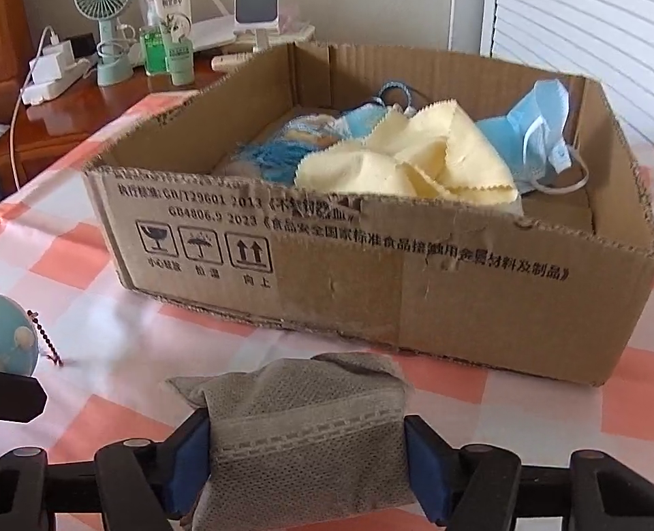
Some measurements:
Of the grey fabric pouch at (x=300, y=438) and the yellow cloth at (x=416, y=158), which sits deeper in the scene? My answer is the yellow cloth.
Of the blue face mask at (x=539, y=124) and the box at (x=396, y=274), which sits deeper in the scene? My answer is the blue face mask.
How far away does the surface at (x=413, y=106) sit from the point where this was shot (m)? The surface at (x=413, y=106) sits about 0.403 m away.
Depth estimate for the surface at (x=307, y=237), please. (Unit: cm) It's roughly 20.2 cm from the lens.
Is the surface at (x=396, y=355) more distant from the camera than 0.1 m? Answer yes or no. yes
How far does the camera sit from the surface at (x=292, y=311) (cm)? 23.3 cm, roughly.
